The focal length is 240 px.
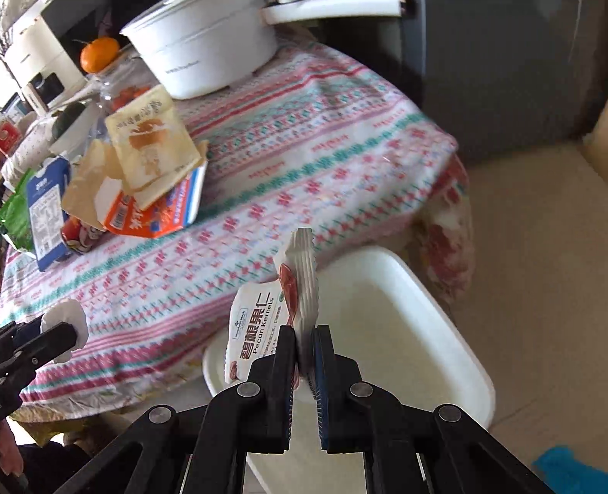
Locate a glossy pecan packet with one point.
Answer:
(261, 325)

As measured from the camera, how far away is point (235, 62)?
0.335 meters

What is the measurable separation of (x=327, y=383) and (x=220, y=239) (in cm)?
19.5

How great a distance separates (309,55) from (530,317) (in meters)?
0.631

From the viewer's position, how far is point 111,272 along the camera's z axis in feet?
0.867

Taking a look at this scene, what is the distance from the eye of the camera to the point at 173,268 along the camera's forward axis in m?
0.245

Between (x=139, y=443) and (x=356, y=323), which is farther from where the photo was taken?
(x=356, y=323)

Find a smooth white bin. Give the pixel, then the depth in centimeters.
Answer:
(399, 328), 33.2 centimeters

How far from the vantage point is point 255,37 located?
0.322 metres

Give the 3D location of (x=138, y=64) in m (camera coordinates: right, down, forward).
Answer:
(-0.321, -0.360, 0.377)

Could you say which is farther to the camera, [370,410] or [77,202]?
[77,202]

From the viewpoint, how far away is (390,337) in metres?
0.346

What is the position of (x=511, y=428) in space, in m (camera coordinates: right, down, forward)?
(0.392, 0.336, 0.320)

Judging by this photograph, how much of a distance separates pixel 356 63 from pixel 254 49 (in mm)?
156

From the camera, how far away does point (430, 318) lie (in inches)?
9.09

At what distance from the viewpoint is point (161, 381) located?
10.11 inches

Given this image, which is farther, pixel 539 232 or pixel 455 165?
pixel 539 232

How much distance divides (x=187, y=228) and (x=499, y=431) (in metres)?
0.603

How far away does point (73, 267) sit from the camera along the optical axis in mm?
288
